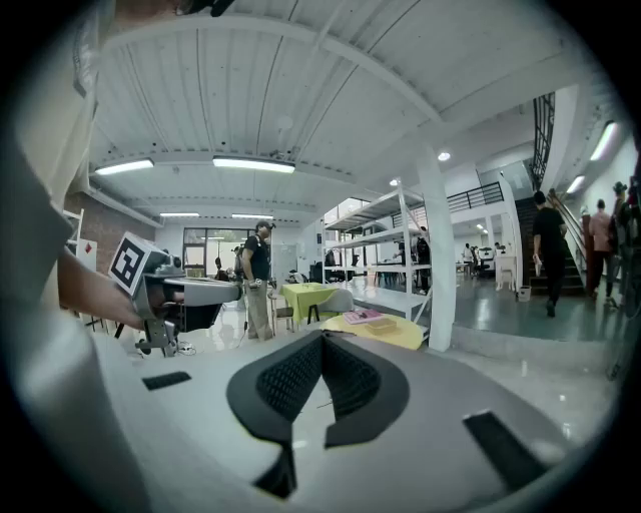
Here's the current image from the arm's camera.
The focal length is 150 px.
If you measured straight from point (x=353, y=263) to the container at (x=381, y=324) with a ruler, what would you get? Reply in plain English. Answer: Measured point to point, point (x=353, y=263) and the container at (x=381, y=324) are 3.70 m apart.
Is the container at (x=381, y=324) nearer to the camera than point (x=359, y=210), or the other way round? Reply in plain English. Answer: Between the container at (x=381, y=324) and point (x=359, y=210), the nearer to the camera turns out to be the container at (x=381, y=324).
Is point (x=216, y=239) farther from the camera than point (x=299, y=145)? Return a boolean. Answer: True
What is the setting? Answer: It is a large indoor space with a white ceiling and a shiny floor.
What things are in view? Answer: People, tables, shelves, stairs, ceiling lights, gripper
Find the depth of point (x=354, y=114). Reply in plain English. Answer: The distance between the camera and point (x=354, y=114) comes out to 1.48 m.
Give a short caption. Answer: Gripper's view of a busy indoor workspace
